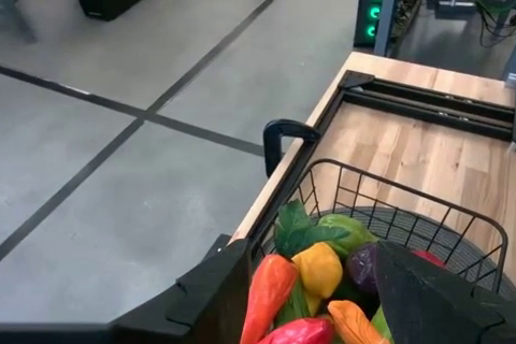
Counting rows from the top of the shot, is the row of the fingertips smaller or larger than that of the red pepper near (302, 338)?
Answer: smaller
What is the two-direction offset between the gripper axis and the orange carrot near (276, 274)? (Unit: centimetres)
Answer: 2.1 centimeters left / 12.7 centimeters down
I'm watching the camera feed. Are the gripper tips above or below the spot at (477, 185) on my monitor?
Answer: below
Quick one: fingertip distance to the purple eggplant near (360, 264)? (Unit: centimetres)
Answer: 27.4 centimeters
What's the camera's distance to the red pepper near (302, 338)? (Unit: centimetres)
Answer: 27.7 centimeters
